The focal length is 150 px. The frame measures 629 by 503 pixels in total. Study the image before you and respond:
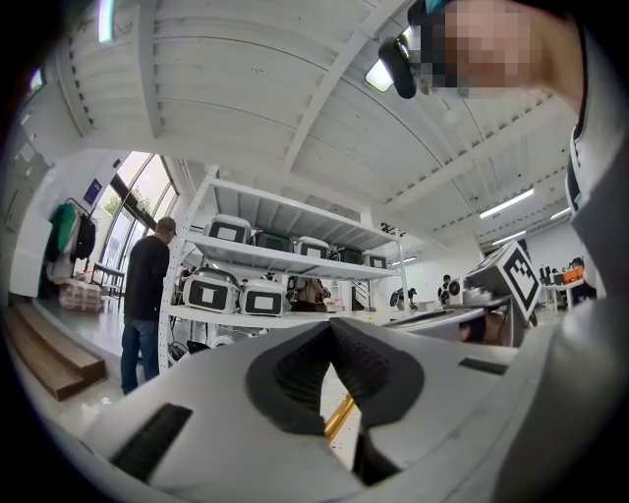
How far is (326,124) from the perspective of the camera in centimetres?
130.3

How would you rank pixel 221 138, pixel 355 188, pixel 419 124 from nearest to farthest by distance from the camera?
pixel 419 124 < pixel 221 138 < pixel 355 188

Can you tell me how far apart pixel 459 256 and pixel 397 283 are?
238.1 centimetres

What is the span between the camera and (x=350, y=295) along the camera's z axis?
3946mm

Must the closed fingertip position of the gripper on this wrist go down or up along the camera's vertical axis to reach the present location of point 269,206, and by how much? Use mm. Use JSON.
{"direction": "up", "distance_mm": 392}

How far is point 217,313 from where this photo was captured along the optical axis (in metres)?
0.683

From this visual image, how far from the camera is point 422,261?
15.284 feet

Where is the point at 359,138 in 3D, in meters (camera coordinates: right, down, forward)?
(0.414, -1.262, 1.437)

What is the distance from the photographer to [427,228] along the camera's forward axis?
3.369 m

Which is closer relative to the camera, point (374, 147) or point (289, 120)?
point (289, 120)

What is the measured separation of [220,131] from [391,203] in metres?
2.772

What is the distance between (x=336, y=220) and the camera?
1284mm

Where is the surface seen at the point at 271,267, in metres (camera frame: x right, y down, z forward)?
(-0.468, 0.176, 1.315)

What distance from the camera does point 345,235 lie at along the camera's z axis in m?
1.577

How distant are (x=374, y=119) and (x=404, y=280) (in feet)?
5.698

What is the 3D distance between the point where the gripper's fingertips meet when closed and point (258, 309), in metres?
0.906

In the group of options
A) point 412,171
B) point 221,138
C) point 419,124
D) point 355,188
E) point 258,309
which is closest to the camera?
point 258,309

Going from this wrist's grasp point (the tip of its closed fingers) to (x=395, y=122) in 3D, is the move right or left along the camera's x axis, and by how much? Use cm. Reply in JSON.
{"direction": "right", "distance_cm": 75.9}

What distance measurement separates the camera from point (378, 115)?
1.152 meters

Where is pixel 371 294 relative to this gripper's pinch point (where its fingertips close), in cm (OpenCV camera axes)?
(63.9, 54.9, 174.4)

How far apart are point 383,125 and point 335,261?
1532mm

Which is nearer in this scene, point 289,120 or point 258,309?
point 258,309

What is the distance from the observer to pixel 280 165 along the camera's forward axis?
5.667 ft

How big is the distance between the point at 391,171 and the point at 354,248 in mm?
1373

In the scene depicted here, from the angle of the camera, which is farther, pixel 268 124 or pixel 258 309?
pixel 268 124

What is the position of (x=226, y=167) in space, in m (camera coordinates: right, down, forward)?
(-1.146, -0.969, 1.459)

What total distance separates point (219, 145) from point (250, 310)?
193.4cm
